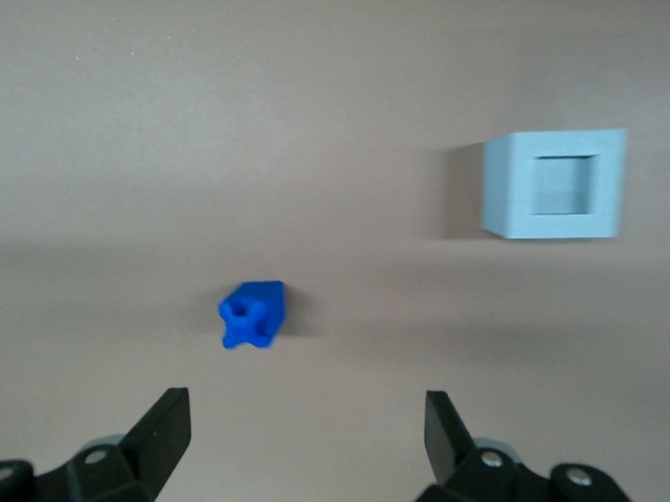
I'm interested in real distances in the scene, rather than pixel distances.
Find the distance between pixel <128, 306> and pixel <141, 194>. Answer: 13 cm
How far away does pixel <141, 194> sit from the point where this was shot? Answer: 43 cm
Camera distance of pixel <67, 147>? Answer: 43 cm
